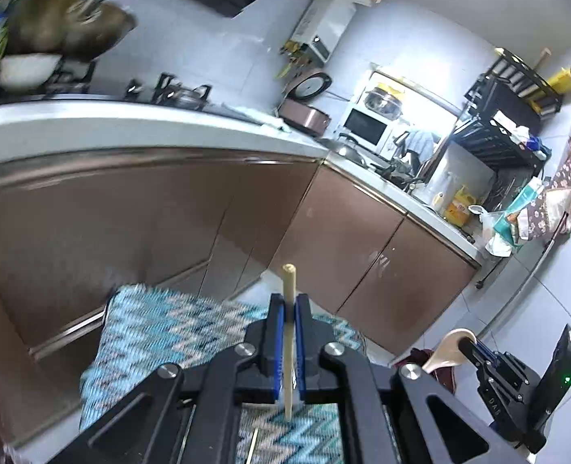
For this image, is point (249,385) less than 10 cm away from the camera? Yes.
Depth check: which is nearer the camera, point (276,349) or point (401,310)? Point (276,349).
Depth reading at point (194,228)? 55.9 cm.
How far from point (249,385) is point (210,268)? 72.6 cm.
Does point (210,268) fall at a range of less than 55 cm from the camera? No.
between point (347,55) and point (400,271) which is further from camera Point (347,55).
